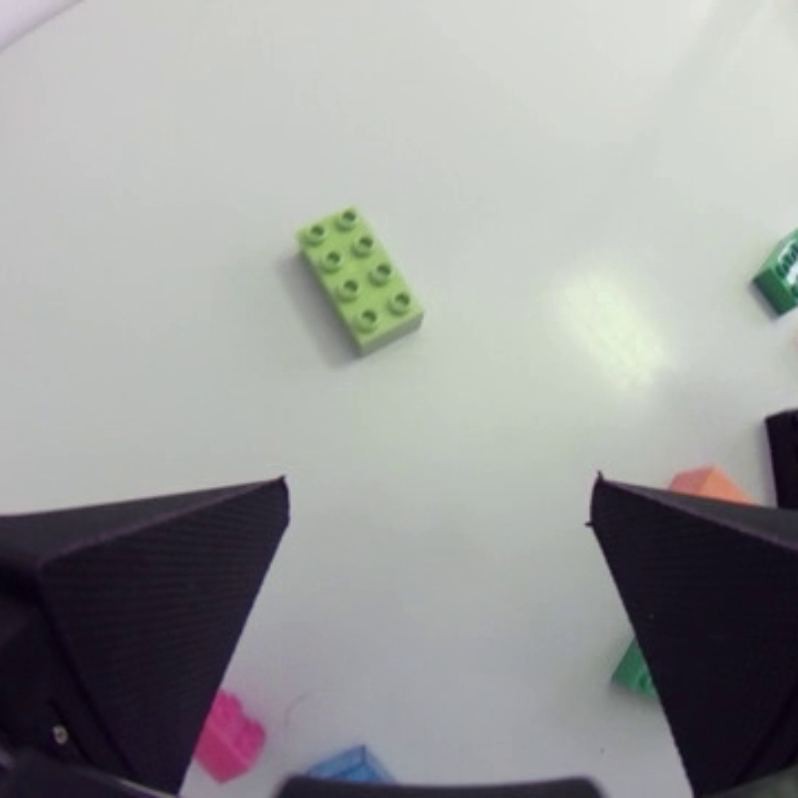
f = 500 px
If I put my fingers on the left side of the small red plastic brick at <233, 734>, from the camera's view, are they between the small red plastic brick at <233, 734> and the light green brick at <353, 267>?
No.

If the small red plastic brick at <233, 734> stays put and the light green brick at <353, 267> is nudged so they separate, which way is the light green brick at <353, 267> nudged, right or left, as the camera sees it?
Right.

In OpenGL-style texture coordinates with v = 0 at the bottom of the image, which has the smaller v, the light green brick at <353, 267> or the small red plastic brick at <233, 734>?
The small red plastic brick.

